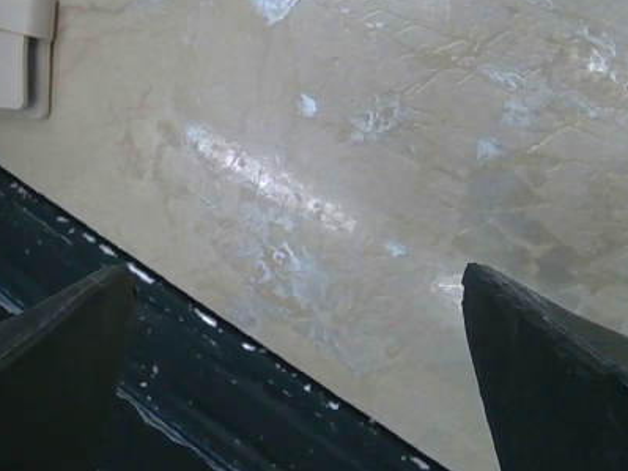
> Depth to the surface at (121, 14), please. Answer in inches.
11.7 inches
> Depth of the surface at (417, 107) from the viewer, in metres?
0.243 metres
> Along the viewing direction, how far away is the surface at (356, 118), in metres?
0.254 metres
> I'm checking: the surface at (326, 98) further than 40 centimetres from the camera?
no
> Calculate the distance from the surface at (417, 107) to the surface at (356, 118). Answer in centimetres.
2.6 centimetres
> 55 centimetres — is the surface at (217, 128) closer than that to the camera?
yes
